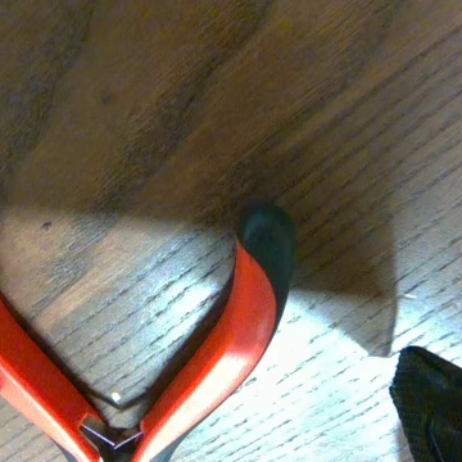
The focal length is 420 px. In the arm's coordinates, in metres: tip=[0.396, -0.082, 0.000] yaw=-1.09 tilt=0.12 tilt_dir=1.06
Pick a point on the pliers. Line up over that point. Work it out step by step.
Pliers: at (39, 392)
Spot straight below the gripper: (191, 368)
Gap right in the picture ≈ -0.038 m
Gap up in the picture ≈ -0.008 m
Picture right, in the arm's axes = (cos(yaw), sin(yaw)) = (cos(-1.09), sin(-1.09)) = (0.462, -0.887)
Picture up, in the arm's axes = (-sin(yaw), cos(yaw)) = (0.887, 0.462)
Move = gap right × picture right + gap up × picture up = -0.038 × (0.462, -0.887) + (-0.008) × (0.887, 0.462) = (-0.025, 0.030) m
New position = tip + move = (0.396, -0.082) + (-0.025, 0.030) = (0.371, -0.052) m
Distance to move = √((-0.025)² + 0.030²) = 0.039 m
Already lined up (within 0.02 m)? 0.039 ≥ 0.02, so no
